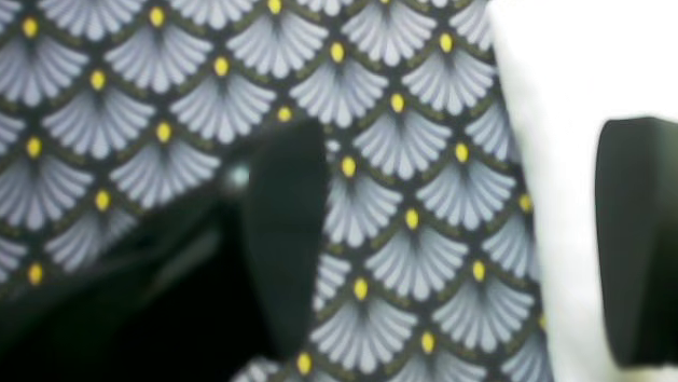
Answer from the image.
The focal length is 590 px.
### Pixel x=47, y=201 is how far from the camera? Reply in plain English.
Looks like 20.7 cm.

### Need depth of pixel x=58, y=239 from the camera. Reply in plain English.
It's 20.5 cm away.

### Estimate the camera's range to pixel x=559, y=333. Reply in plain English.
Around 16.1 cm.

### What is the depth value of pixel x=155, y=246? Reply in plain English.
Approximately 8.1 cm.

### Pixel x=188, y=31 further away than pixel x=511, y=353?
yes

